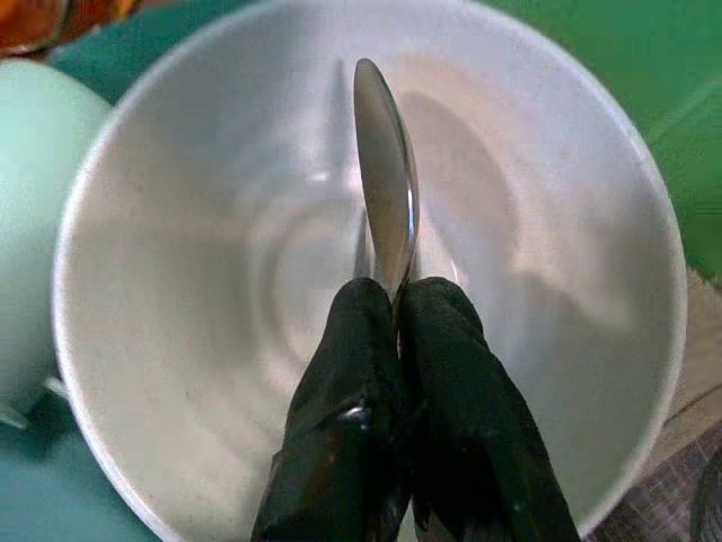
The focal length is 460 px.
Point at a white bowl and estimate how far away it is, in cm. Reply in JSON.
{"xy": [211, 225], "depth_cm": 13.9}
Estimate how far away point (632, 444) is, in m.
0.098
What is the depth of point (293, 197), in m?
0.152
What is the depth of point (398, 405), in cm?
6.2
